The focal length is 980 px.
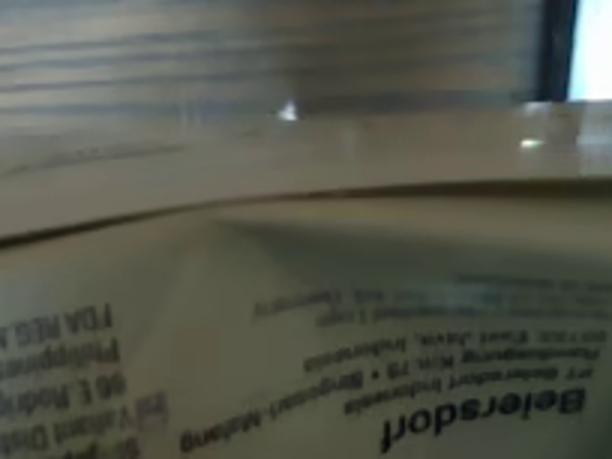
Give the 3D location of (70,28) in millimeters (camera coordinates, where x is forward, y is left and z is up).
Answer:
(200, 49, 42)

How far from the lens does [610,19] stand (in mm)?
153

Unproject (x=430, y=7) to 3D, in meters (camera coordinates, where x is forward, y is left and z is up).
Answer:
(0.189, -0.024, 0.043)

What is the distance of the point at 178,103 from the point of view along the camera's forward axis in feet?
0.659

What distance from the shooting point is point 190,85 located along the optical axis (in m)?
0.199

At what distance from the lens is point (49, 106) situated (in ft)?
0.672

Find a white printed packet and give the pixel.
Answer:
(253, 439)

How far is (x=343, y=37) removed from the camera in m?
0.193

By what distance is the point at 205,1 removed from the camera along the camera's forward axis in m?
0.194

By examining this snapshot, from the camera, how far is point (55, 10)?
19.9cm

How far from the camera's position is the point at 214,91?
0.199m
